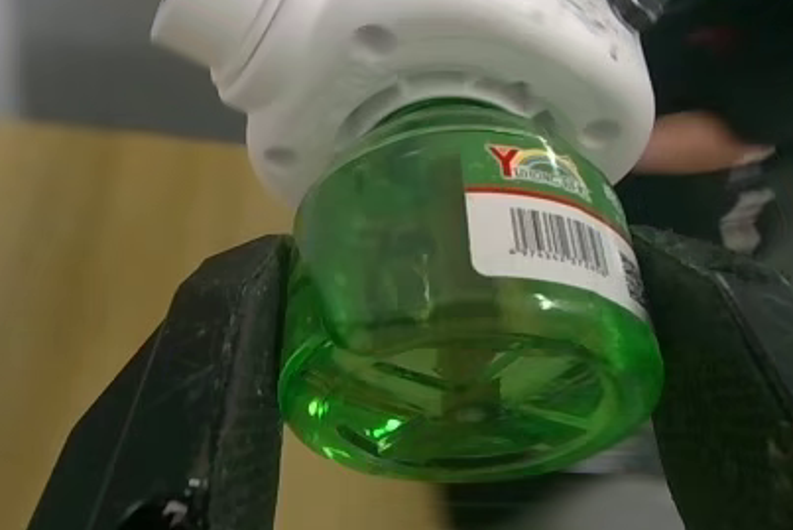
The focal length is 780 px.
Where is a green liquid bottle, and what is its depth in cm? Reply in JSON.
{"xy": [469, 339], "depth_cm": 7.3}
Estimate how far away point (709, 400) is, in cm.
7.3
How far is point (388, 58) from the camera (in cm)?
9.3
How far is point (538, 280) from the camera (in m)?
0.07
